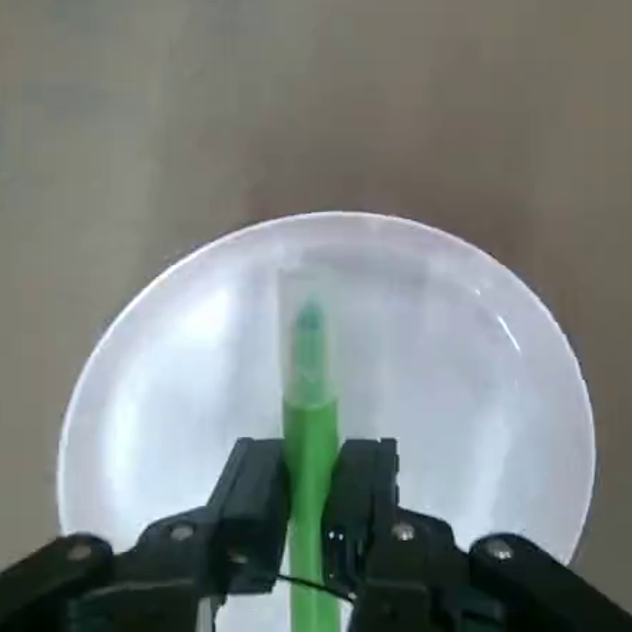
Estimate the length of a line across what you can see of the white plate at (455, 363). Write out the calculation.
Physical span ≈ 17.0 cm
Opposite edges: (80, 377), (586, 390)
Span in pixels = √((586 - 80)² + (390 - 377)²) = 506 px
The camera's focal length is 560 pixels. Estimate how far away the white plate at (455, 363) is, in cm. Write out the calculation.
Distance from the camera = focal length · physical span / span in pixels = 560 · 17.0 / 506 = 18.8 cm
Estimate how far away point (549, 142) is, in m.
0.197
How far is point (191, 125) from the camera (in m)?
0.184
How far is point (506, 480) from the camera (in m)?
0.206
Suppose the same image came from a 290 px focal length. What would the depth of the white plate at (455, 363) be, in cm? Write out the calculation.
Distance from the camera = focal length · physical span / span in pixels = 290 · 17.0 / 506 = 9.7 cm
